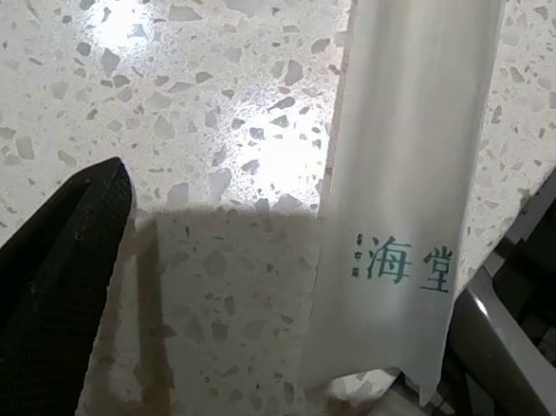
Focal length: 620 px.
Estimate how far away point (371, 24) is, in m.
0.13
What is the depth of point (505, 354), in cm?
76.9
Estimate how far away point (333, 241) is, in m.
0.13
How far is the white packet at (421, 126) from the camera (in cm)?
13.1
